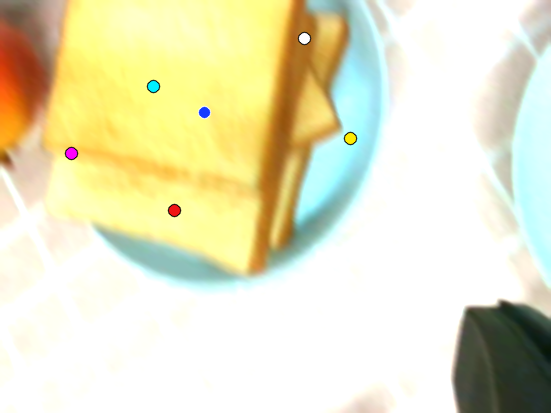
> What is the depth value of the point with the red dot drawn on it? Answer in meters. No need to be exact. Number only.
0.27
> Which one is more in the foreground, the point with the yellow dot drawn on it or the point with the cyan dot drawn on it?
point with the cyan dot drawn on it
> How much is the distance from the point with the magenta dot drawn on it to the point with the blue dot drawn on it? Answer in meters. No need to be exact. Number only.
0.07
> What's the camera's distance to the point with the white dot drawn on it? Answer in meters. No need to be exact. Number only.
0.26
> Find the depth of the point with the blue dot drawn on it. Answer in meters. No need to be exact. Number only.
0.24
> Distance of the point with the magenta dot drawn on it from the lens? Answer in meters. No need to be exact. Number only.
0.26
